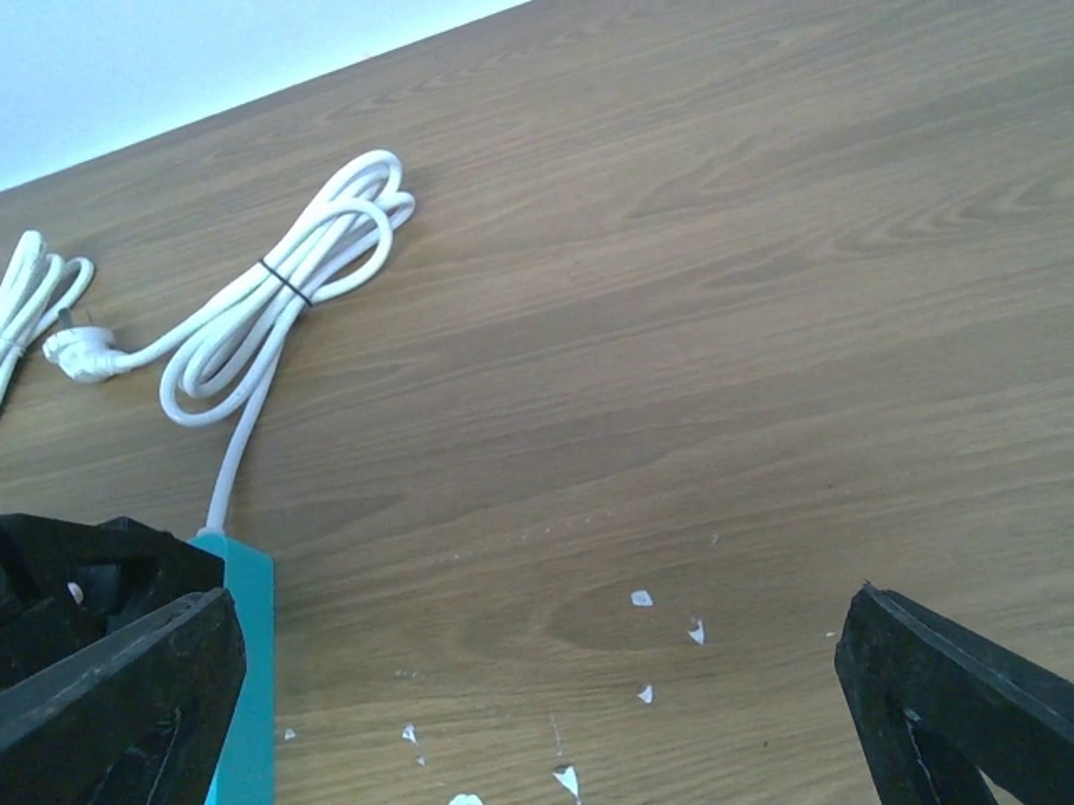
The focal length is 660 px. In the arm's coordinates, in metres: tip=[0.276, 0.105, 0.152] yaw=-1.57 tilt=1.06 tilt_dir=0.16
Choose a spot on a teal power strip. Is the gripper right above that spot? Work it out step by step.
Teal power strip: pixel (252, 579)
Where the gripper would land: (669, 736)
Error right in the image ≈ -0.159 m
Error up in the image ≈ 0.062 m
Image right, in the arm's axes = (cos(yaw), sin(yaw)) = (cos(-1.57), sin(-1.57)) = (0.001, -1.000)
Image up, in the arm's axes = (-sin(yaw), cos(yaw)) = (1.000, 0.001)
Move = error right · image right + error up · image up = -0.159 · (0.001, -1.000) + 0.062 · (1.000, 0.001) = (0.062, 0.159) m
Goal = tip + move = (0.276, 0.105) + (0.062, 0.159) = (0.338, 0.264) m
Length of the move = √(0.062² + 0.159²) = 0.171 m
Lined up (within 0.02 m)? 0.171 ≥ 0.02, so no
